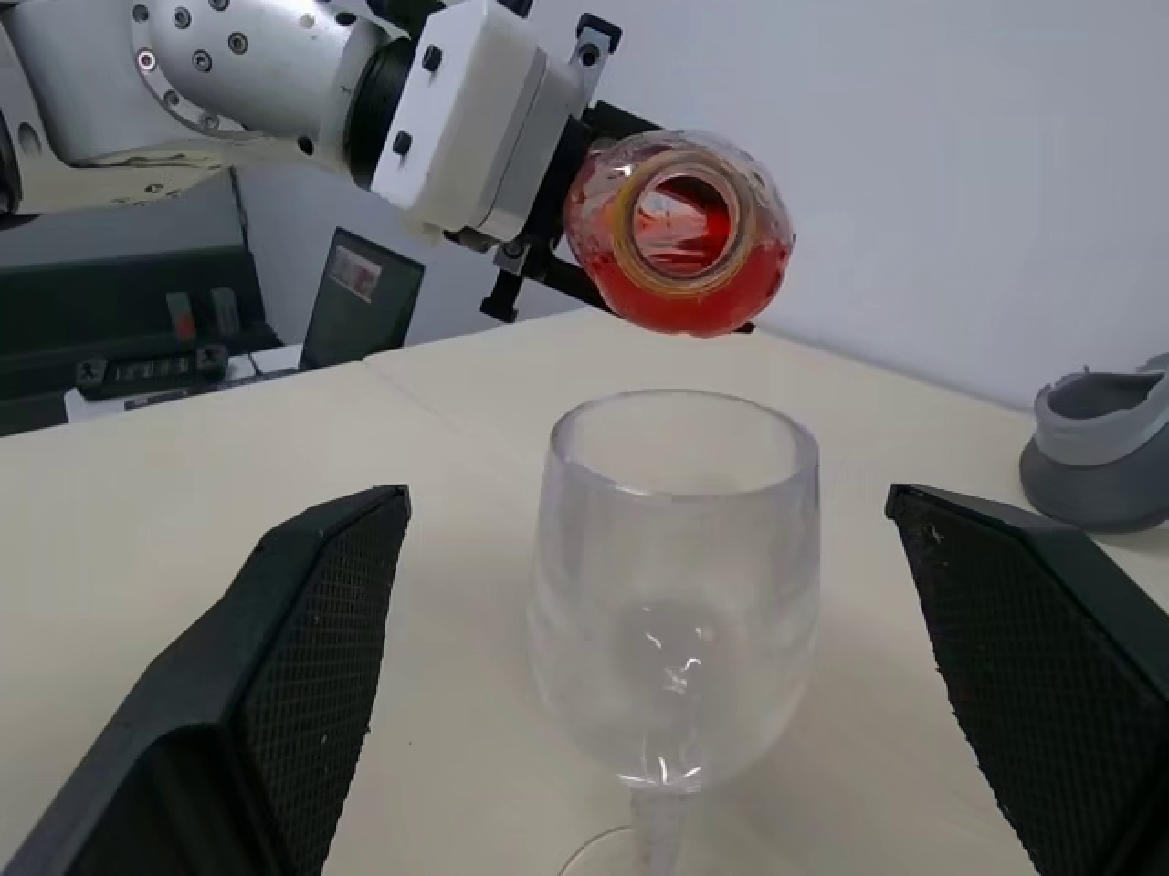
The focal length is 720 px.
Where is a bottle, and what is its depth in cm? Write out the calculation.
Location: (680, 232)
Edges: (588, 274), (778, 191)
Apparent size = √((778 - 588)² + (274 - 191)²) = 207 px
True size ≈ 4.9 cm
Distance from the camera = focal length × true size / apparent size = 720 × 4.9 / 207 = 17.0 cm
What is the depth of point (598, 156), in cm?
19.4
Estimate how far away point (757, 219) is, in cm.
15.9
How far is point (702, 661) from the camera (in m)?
0.149
